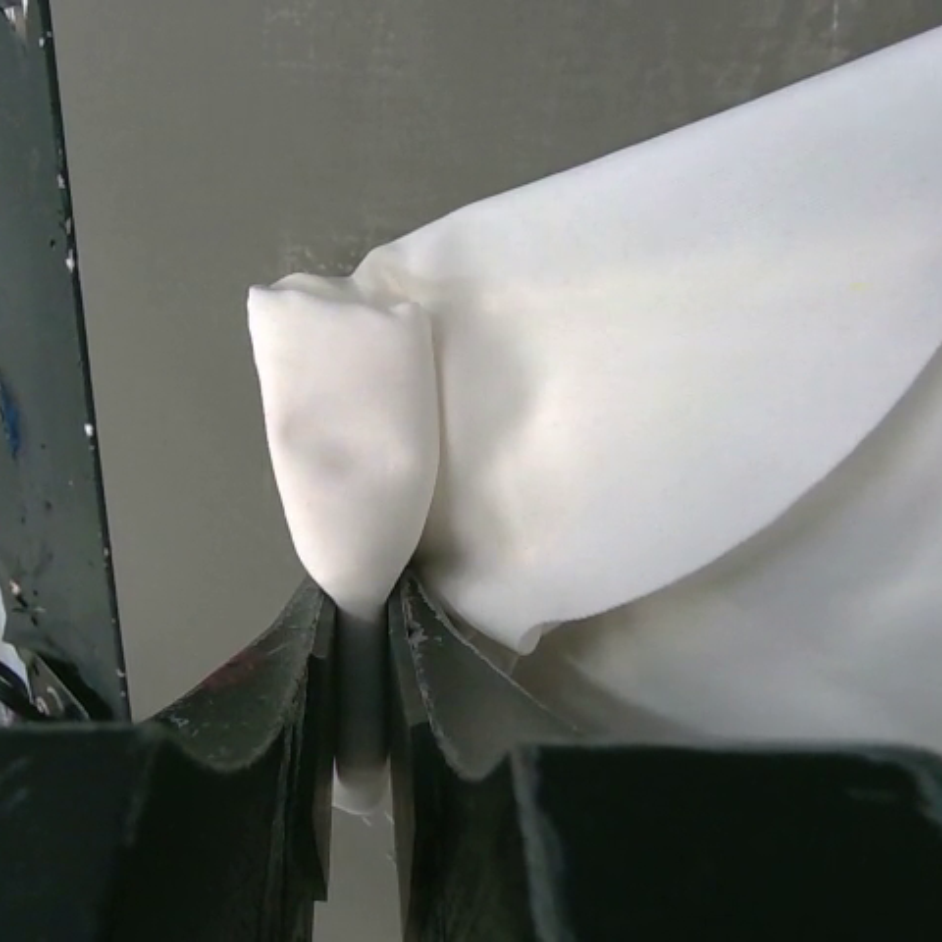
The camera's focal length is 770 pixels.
Input: Give me the side offset to the white cloth seen at 568,391, measured from the fingertips. [centimetres]
Output: 3.0 cm to the right
